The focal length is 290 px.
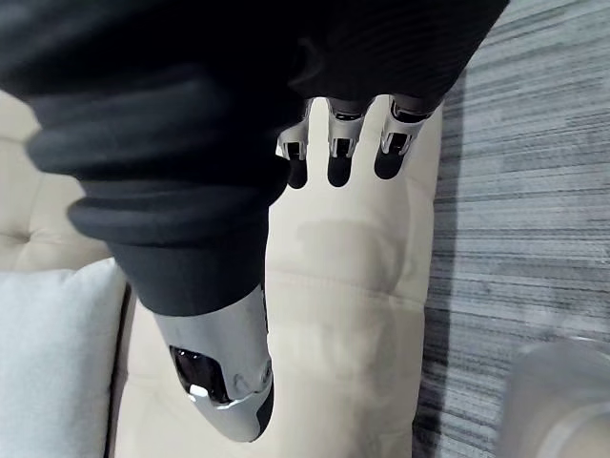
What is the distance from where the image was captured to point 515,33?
62.5 centimetres

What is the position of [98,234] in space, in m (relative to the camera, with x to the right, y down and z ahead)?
(-0.039, -0.001, 0.057)

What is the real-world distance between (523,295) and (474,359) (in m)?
0.141

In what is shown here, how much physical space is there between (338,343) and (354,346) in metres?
0.017

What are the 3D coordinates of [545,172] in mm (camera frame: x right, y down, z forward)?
(459, -126, 529)

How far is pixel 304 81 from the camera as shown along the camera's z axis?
0.193 ft

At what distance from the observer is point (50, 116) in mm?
45

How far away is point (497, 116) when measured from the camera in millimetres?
604

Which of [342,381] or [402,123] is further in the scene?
[342,381]

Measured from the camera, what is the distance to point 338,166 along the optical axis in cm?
18.6

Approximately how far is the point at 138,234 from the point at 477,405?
2.050ft

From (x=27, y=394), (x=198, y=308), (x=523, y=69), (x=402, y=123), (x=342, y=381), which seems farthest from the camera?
(x=523, y=69)

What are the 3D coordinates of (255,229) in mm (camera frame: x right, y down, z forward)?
(-9, -2, 64)

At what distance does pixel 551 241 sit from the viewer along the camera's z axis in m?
0.499

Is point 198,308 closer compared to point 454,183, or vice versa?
point 198,308

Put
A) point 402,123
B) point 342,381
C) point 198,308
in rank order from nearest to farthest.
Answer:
point 198,308
point 402,123
point 342,381

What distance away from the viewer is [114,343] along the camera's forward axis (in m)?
0.481

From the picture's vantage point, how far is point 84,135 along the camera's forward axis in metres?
0.046

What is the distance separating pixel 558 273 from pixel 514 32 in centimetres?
53.6

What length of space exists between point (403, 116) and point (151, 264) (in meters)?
0.112

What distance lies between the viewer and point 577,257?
47.4 centimetres

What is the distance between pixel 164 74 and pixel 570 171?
2.290 feet

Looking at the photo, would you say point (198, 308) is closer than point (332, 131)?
Yes
